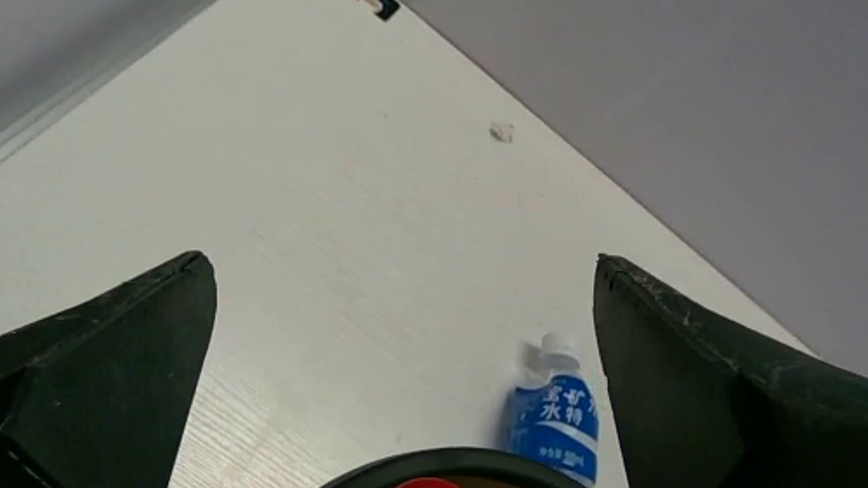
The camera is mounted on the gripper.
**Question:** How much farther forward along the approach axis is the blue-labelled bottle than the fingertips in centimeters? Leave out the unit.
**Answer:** 10.6

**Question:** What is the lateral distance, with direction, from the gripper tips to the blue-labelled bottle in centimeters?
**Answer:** right by 9.5

